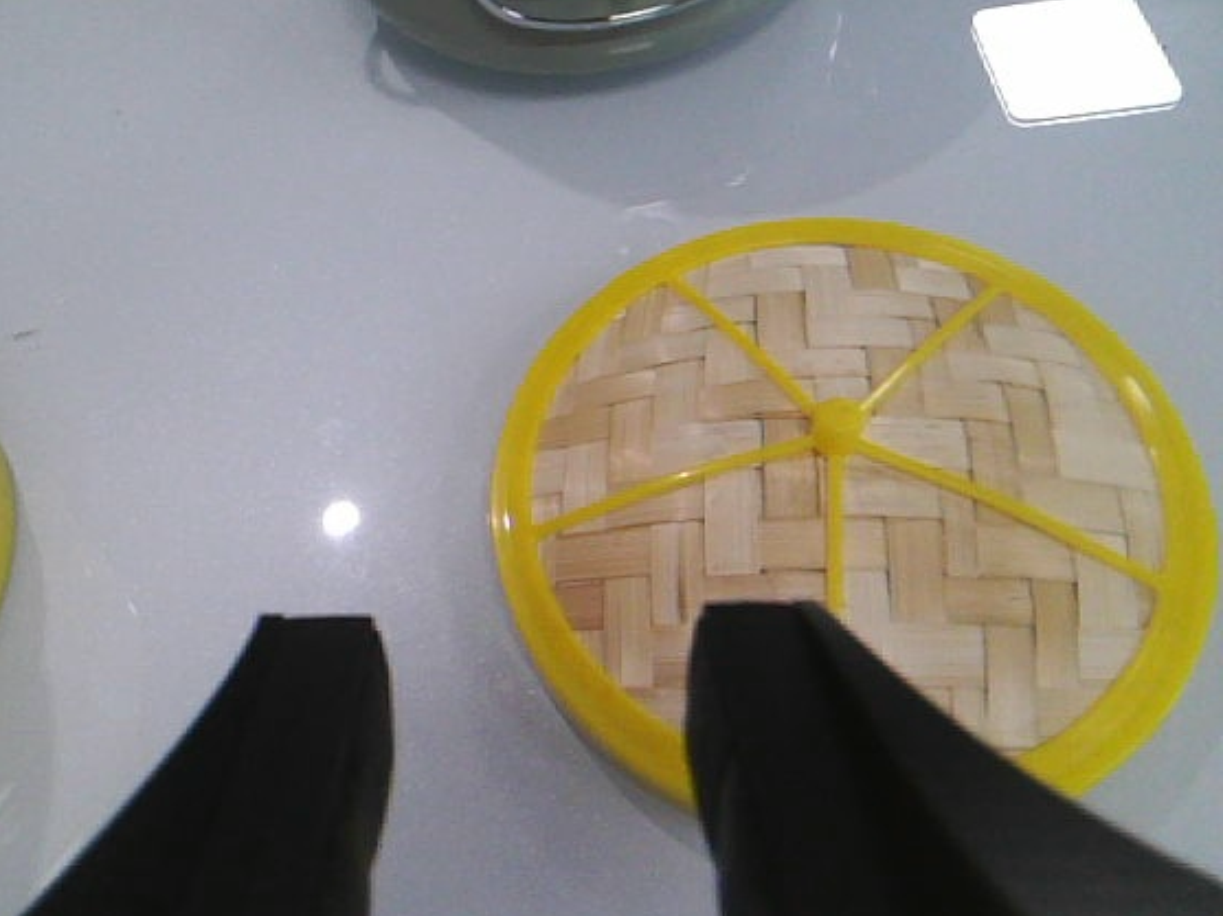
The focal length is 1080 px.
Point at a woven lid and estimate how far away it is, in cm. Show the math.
Position in the image: (859, 418)
Edge pixels: (494, 515), (1206, 499)
Apparent size = √((1206 - 494)² + (515 - 499)²) = 712 px
Physical size ≈ 21.4 cm
Distance = focal length · physical size / apparent size = 1080 · 21.4 / 712 = 32.5 cm
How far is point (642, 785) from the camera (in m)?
0.320
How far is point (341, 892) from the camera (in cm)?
7.9
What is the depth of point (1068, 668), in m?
0.298
